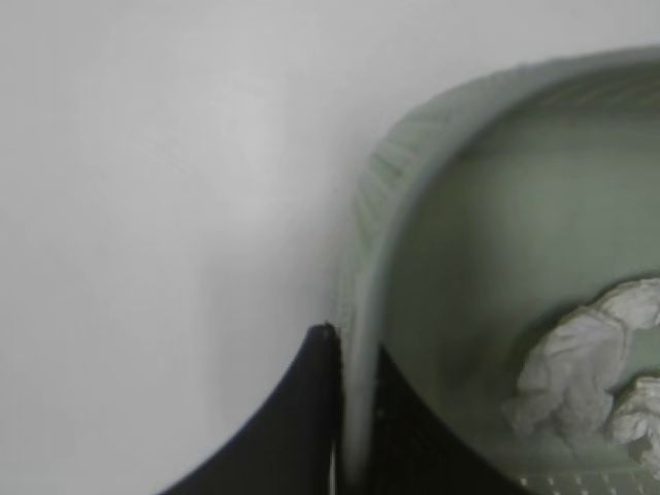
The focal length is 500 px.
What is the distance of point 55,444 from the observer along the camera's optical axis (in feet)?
0.73

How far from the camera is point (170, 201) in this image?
20.6cm

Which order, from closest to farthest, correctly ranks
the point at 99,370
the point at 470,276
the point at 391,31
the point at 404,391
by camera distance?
the point at 404,391 < the point at 470,276 < the point at 391,31 < the point at 99,370

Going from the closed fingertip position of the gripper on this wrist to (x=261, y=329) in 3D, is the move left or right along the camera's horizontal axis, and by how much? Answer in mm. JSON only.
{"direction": "left", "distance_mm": 33}

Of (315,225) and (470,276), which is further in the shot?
(315,225)

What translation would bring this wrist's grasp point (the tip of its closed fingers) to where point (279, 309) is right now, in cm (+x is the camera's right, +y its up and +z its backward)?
(-2.5, 0.0, -9.3)

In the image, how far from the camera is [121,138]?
201 mm

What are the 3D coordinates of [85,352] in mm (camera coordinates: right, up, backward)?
(-105, -50, -216)

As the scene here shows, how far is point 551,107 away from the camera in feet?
0.55

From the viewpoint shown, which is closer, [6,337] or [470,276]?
[470,276]

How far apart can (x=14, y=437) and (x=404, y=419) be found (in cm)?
21.6

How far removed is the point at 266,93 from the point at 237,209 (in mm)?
48

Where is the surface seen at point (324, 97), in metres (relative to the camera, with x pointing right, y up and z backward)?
(-0.003, 0.053, -0.198)

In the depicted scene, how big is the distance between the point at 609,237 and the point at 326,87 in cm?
11.7

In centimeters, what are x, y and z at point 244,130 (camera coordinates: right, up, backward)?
(-3.5, 4.1, -20.1)

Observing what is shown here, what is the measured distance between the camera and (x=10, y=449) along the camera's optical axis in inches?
8.81

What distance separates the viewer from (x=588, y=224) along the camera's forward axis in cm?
17.6

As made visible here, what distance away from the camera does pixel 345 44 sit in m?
0.20

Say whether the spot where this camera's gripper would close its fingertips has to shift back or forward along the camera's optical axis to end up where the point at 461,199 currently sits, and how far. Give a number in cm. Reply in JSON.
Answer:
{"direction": "forward", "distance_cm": 4.7}

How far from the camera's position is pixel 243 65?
197 millimetres

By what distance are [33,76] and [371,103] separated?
0.13 meters

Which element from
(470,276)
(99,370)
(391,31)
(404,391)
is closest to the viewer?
(404,391)

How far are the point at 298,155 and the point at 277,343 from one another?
80mm

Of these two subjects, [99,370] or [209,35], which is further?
[99,370]

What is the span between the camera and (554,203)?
6.81 inches

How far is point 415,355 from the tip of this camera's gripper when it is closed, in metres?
0.06

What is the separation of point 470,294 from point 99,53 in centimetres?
16.5
